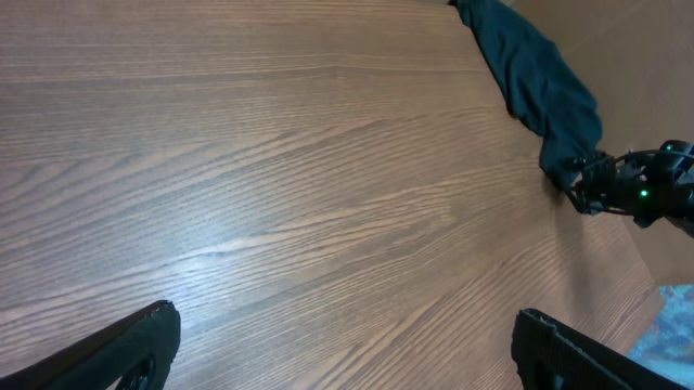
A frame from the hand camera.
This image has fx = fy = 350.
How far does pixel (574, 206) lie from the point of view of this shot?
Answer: Depth: 69.7 cm.
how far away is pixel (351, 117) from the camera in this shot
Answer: Roughly 53.6 cm.
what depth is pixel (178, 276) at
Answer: 35.4 cm or so.
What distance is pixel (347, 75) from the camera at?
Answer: It's 56.1 cm away.
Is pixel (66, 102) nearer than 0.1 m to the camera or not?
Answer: No.
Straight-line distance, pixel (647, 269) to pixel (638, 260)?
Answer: 3.7 cm or so.
